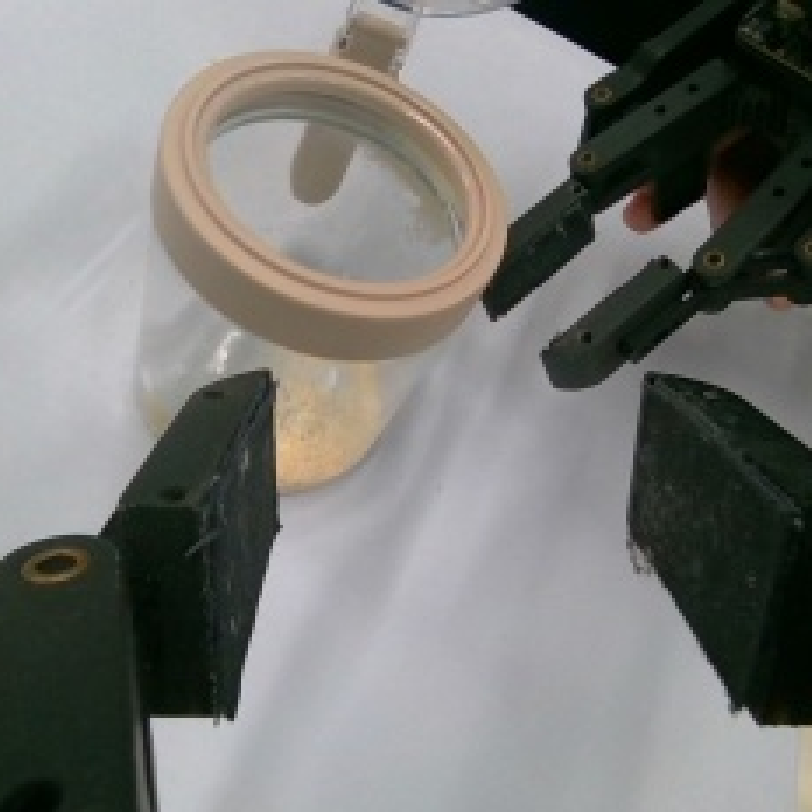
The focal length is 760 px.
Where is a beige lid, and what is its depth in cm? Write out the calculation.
Pixel: (334, 316)
Endpoints: (161, 137), (490, 275)
Span in the image = sqrt((490 - 161)**2 + (275 - 137)**2) = 357 px
Real span ~ 7.6 cm
Distance = focal length * real span / span in the image = 760 * 7.6 / 357 = 16.2 cm
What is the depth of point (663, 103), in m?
0.212
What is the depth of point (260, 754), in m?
0.192
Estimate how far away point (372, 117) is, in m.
0.189
